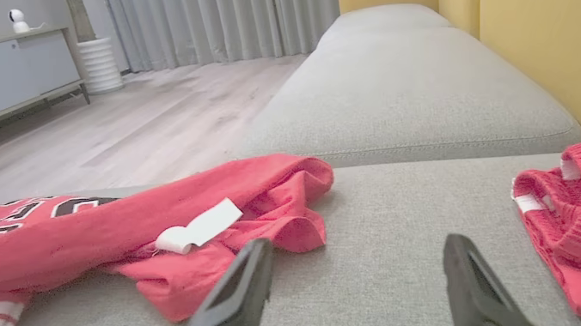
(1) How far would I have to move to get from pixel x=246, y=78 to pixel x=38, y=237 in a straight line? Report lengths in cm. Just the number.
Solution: 289.8
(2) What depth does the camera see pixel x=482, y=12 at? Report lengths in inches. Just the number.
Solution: 54.5
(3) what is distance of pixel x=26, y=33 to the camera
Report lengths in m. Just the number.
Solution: 2.658
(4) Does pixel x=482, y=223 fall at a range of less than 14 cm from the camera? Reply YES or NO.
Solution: NO.
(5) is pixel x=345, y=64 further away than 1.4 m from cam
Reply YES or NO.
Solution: NO.
